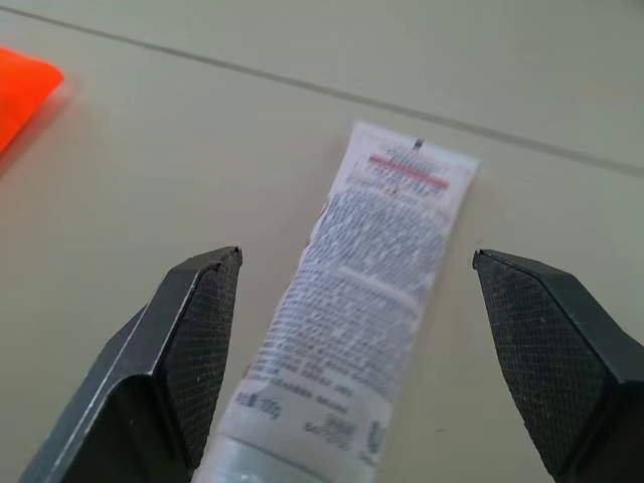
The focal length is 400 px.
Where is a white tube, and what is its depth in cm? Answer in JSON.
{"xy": [366, 311], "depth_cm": 13.5}
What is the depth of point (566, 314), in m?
0.066
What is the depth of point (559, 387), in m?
0.067
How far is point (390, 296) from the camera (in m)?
0.139
